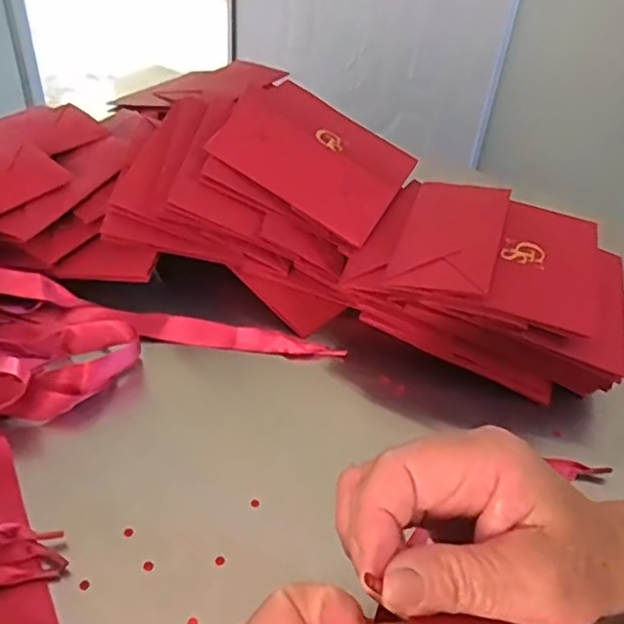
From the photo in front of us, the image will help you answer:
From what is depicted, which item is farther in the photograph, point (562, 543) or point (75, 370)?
point (75, 370)

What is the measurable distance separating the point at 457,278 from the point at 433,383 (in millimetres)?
95

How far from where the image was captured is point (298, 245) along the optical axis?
46.5cm

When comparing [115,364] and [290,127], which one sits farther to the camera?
[290,127]

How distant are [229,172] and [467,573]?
0.341 meters

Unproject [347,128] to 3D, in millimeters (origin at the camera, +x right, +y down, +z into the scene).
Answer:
(31, -160, 543)

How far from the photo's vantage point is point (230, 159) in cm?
46.8

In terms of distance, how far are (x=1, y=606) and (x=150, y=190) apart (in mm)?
281

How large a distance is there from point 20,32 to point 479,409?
1.387 m

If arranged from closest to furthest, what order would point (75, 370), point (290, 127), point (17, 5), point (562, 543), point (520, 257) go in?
point (562, 543) < point (75, 370) < point (520, 257) < point (290, 127) < point (17, 5)

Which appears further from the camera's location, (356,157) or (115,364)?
(356,157)

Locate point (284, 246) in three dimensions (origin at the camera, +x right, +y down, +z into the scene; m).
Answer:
(-0.021, -0.049, 0.462)

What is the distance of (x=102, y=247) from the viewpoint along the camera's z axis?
1.501 feet

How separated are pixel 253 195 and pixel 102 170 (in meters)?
0.130

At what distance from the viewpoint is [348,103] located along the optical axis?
88.39 inches

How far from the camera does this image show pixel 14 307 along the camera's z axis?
0.437 meters

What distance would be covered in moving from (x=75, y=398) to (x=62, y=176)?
19.9 cm

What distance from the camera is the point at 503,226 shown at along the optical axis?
459 mm

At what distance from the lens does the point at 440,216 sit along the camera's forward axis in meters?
0.474

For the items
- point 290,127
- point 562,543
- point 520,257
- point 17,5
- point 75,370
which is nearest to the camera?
point 562,543

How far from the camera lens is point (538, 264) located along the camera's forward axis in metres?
0.441

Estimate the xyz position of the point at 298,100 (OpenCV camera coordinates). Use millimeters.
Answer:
(-11, -184, 542)

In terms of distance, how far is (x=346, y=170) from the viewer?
494 millimetres
